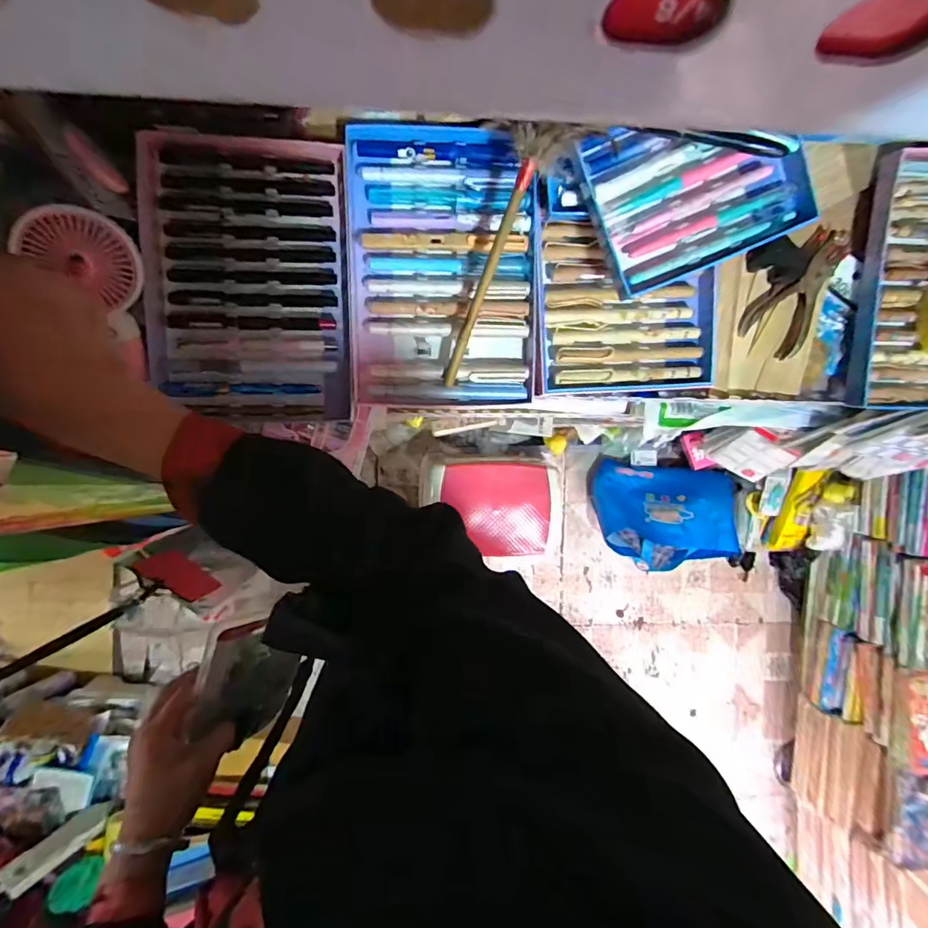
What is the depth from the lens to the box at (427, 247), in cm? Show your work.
Edge pixels: (438, 124), (438, 404)
Real span across the view ~ 24.8 cm
Span in the image = 404 - 124 = 280 px
Focal length ~ 490 px
Depth = focal length * real span / span in the image = 490 * 24.8 / 280 = 43.4 cm
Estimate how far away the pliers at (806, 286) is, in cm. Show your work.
Edge pixels: (842, 230), (777, 360)
Real span across the view ~ 14.4 cm
Span in the image = sqrt((842 - 777)**2 + (360 - 230)**2) = 145 px
Depth = focal length * real span / span in the image = 490 * 14.4 / 145 = 48.7 cm
